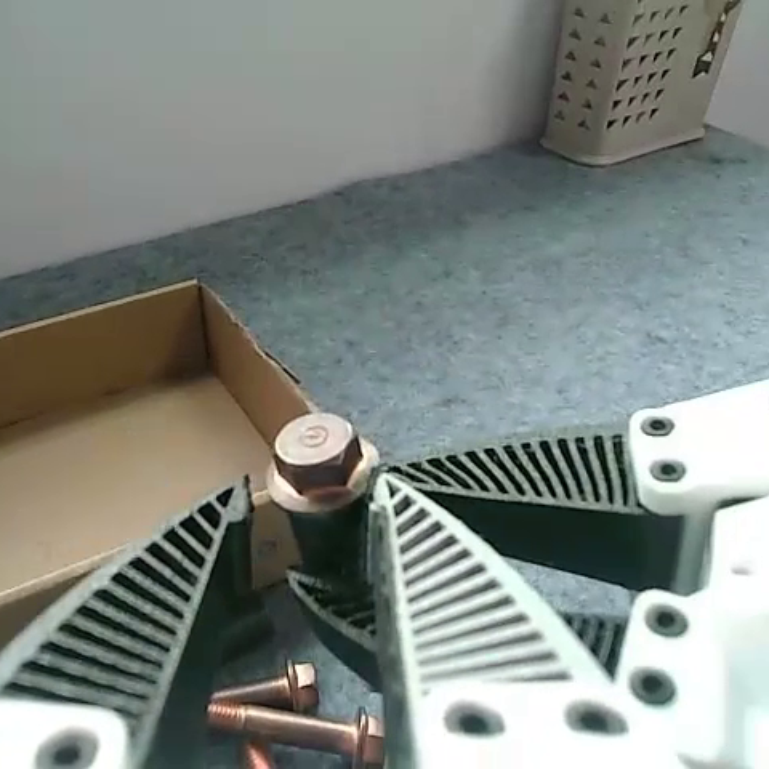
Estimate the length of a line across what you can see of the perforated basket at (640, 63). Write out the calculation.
Actual size ≈ 13.5 cm
Edges: (555, 82), (715, 82)
Size in the image = 715 - 555 = 160 px
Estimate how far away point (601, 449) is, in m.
0.139
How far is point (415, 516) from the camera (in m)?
0.110
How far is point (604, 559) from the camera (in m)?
0.134
